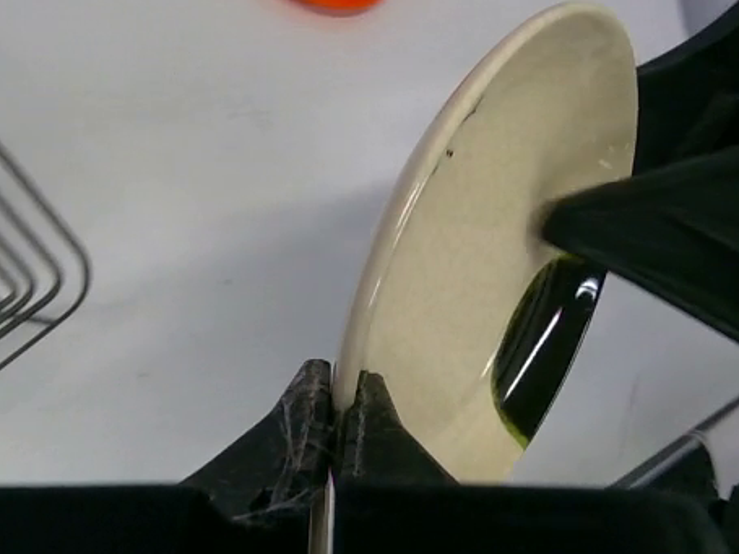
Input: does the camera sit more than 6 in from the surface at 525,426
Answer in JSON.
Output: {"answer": true}
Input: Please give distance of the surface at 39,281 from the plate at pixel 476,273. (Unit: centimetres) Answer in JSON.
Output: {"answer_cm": 27.0}
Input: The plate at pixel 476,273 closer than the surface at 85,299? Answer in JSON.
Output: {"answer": true}
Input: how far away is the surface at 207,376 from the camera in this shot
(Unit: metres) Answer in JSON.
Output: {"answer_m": 0.400}
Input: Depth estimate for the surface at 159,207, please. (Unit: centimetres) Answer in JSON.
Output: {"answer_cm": 39.5}
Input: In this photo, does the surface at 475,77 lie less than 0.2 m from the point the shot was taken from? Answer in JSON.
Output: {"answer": true}
